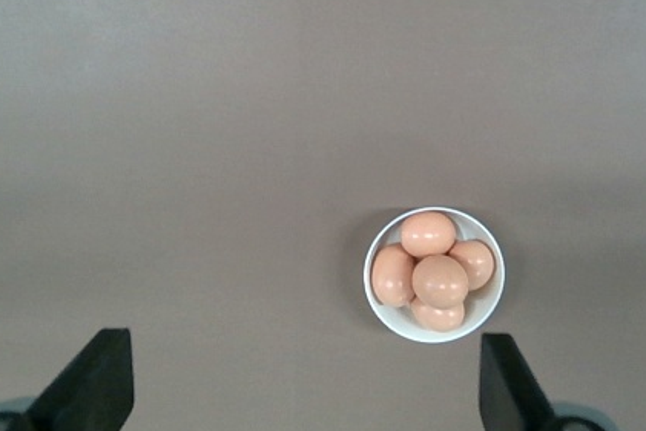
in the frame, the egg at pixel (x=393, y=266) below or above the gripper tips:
above
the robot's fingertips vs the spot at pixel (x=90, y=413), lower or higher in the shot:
higher
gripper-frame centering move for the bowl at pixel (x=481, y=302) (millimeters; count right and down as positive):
+127, +130
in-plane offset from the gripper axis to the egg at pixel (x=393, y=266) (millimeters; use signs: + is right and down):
+50, +94
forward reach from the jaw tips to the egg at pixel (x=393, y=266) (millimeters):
328
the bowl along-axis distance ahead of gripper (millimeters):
336
